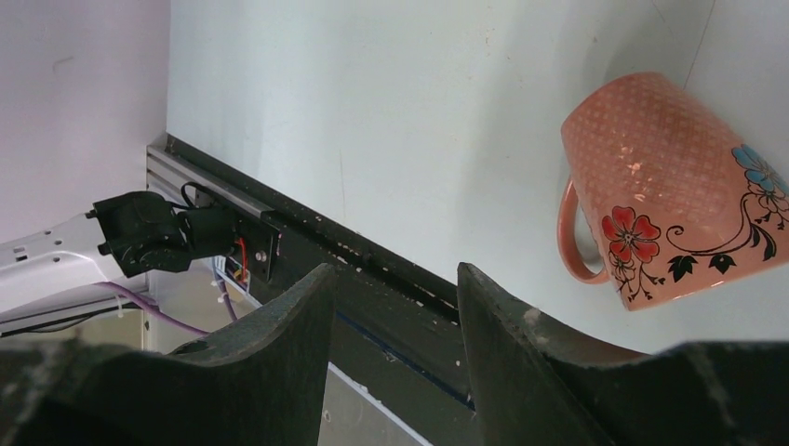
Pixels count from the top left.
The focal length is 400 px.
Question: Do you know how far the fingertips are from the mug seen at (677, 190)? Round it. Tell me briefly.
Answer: It measures 0.12 m.

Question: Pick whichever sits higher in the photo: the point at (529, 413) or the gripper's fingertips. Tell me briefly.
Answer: The gripper's fingertips are higher in the photo.

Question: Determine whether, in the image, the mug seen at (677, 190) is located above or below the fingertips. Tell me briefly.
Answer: The mug seen at (677, 190) appears above the fingertips in the image.

